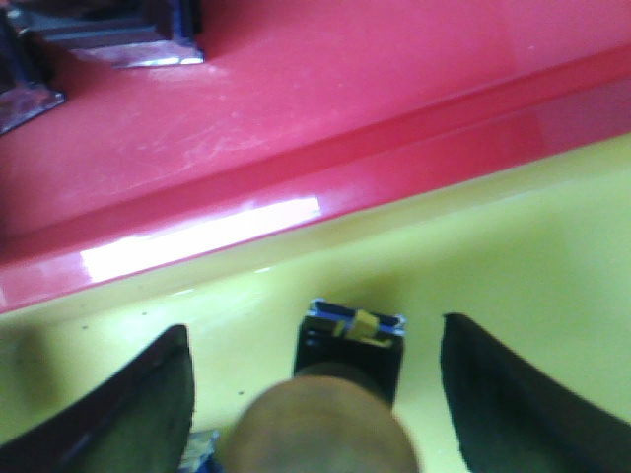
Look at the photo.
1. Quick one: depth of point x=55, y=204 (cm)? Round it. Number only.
17
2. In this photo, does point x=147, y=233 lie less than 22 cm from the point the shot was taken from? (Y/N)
Y.
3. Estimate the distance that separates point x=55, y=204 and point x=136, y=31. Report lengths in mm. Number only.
76
